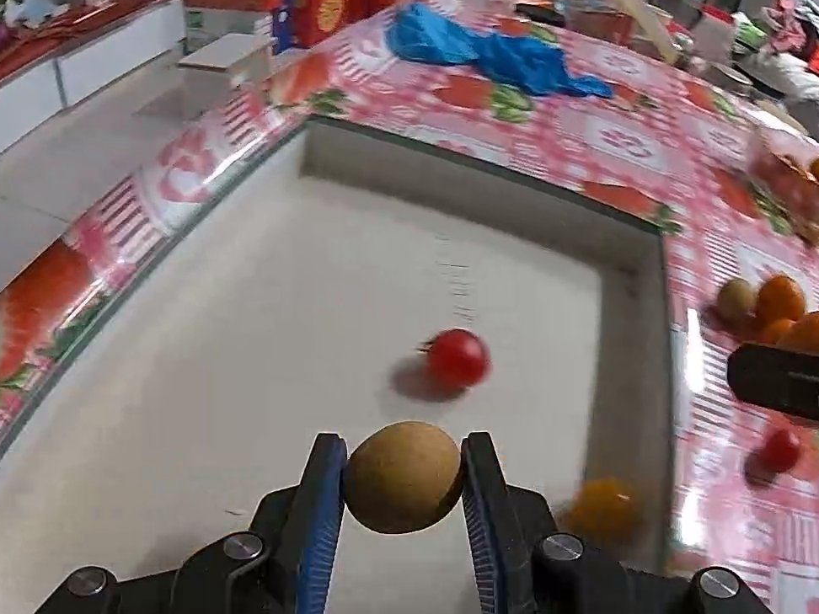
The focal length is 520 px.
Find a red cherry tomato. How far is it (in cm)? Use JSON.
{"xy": [458, 359], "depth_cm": 19.5}
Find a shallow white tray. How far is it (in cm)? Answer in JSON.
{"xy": [264, 279], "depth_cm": 23.4}
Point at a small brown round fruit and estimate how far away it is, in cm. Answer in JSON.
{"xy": [404, 477], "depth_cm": 10.5}
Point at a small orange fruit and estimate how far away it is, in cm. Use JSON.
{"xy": [606, 506], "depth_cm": 16.1}
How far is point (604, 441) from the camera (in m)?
0.198
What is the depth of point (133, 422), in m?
0.177
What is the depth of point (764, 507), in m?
0.186
